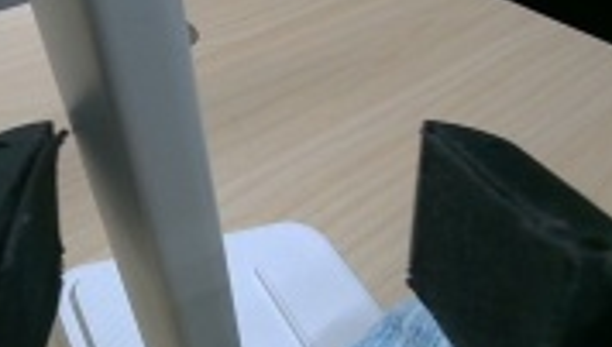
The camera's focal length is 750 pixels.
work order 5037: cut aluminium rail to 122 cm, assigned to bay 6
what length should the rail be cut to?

the rail should be cut to 122 cm.

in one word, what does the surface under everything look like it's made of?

wood

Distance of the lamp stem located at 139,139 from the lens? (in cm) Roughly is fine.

Approximately 8 centimetres.

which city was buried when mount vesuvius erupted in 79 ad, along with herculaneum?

pompeii was buried in that eruption.

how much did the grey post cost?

can't tell from the photo

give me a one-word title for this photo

gripper

